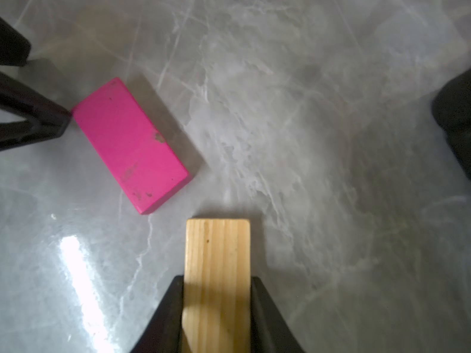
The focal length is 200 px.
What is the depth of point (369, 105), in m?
0.12
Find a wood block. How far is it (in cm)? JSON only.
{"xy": [216, 316], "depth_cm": 8.2}
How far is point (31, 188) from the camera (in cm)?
10.5
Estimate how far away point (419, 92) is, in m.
0.12
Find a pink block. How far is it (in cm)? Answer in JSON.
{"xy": [146, 168], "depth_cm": 9.3}
